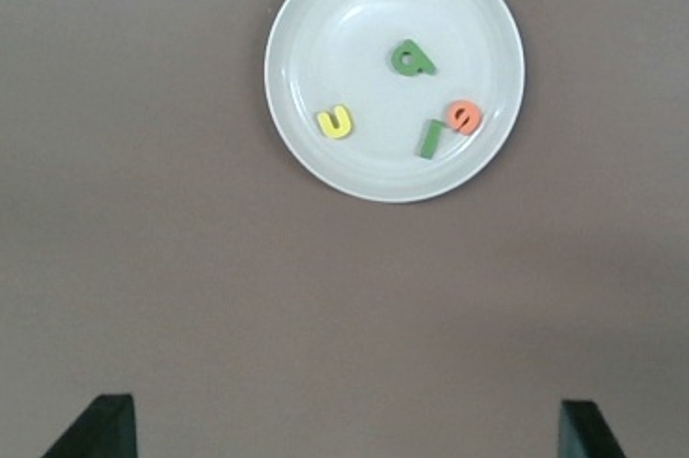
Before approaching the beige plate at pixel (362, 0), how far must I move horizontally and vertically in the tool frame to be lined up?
1.6 cm left; 13.1 cm up.

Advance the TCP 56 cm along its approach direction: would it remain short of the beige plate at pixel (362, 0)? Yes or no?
No.

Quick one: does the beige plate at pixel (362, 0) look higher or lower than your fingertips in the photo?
Higher.

